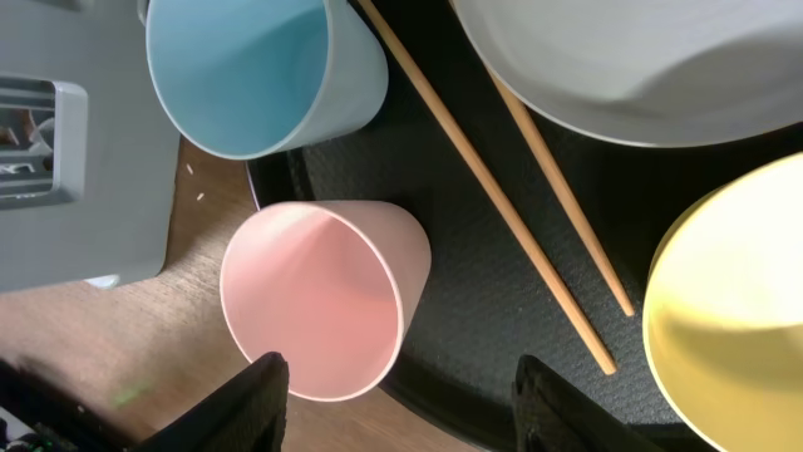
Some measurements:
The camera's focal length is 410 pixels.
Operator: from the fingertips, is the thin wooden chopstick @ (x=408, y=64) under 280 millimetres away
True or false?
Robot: true
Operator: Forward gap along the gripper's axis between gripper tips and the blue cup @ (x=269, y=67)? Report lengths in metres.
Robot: 0.129
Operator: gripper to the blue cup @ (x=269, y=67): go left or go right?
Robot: left
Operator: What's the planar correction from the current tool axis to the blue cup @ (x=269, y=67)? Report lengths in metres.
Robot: 0.061 to the left / 0.060 up
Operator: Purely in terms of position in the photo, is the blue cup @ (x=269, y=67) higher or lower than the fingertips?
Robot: higher
